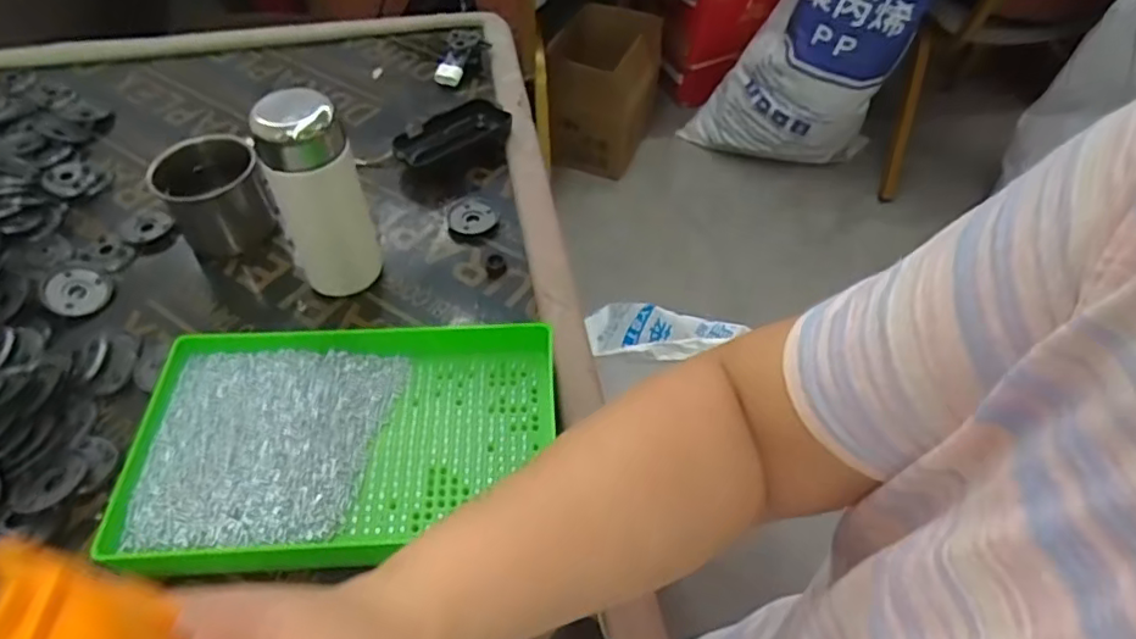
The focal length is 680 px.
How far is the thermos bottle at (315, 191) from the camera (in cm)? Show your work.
Endpoints: (280, 89), (356, 294)
True size ≈ 15.1 cm
Size in the image = √((356 − 280)² + (294 − 89)²) = 219 px
Distance = focal length × true size / size in the image = 680 × 15.1 / 219 = 46.9 cm
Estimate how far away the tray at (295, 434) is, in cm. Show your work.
Endpoints: (127, 454), (552, 439)
True size ≈ 25.4 cm
Size in the image = √((552 − 127)² + (454 − 439)²) = 425 px
Distance = focal length × true size / size in the image = 680 × 25.4 / 425 = 40.6 cm
